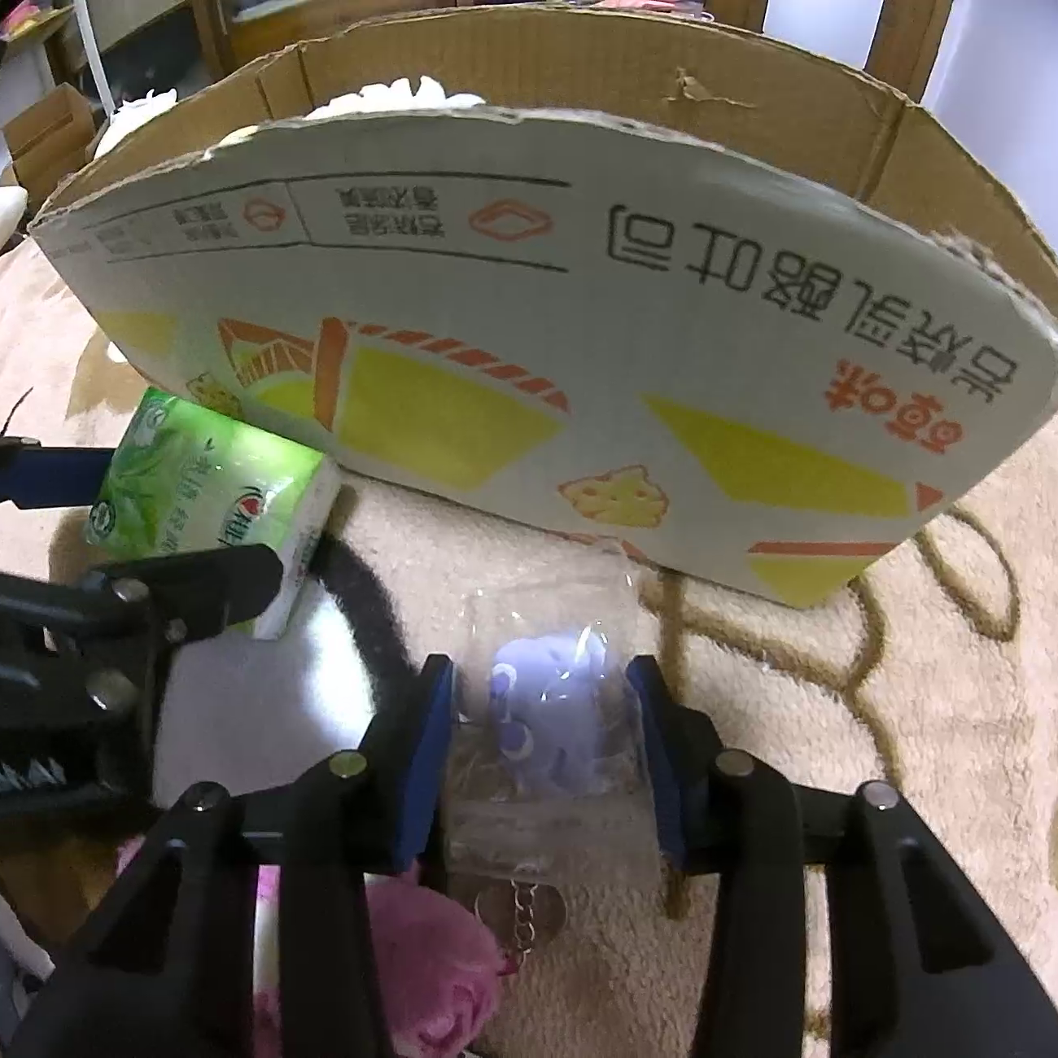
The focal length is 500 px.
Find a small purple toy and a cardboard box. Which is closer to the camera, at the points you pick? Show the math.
Small purple toy: at (544, 681), depth ≈ 11.2 cm
Cardboard box: at (585, 325), depth ≈ 6.5 cm
Comparison: 6.5 < 11.2
Closer: cardboard box
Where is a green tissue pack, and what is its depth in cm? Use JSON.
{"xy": [192, 479], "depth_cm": 11.2}
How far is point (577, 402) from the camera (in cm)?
8.2
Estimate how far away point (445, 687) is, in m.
0.106
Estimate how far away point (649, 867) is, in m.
0.105
